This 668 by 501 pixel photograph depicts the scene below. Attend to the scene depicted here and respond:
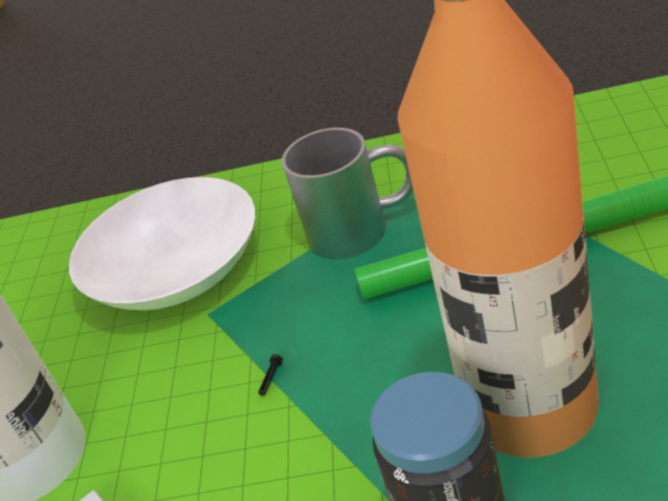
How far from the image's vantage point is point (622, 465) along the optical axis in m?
0.551

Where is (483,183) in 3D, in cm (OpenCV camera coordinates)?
(7.2, -3.2, 43.9)

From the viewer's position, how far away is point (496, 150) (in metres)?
0.426

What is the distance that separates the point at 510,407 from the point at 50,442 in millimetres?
316

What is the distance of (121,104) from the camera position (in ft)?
8.299

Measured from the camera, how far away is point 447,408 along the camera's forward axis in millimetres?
490

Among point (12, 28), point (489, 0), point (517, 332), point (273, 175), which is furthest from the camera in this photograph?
point (12, 28)

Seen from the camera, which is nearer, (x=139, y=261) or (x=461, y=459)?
(x=461, y=459)

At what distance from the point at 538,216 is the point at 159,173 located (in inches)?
72.02

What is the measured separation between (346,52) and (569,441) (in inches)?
78.78

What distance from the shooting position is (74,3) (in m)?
3.225

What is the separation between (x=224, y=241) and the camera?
0.813 m

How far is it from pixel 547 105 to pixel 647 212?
0.313 meters

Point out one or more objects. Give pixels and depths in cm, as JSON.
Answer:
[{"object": "bolt", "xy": [270, 373], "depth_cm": 67.1}, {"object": "jar", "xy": [434, 441], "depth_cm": 47.5}]

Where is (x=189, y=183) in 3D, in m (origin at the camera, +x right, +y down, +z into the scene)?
(-0.133, -0.062, 0.840)

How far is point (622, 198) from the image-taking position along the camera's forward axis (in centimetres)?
70.1

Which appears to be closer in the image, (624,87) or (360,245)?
(360,245)

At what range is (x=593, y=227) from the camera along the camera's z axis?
2.312 ft
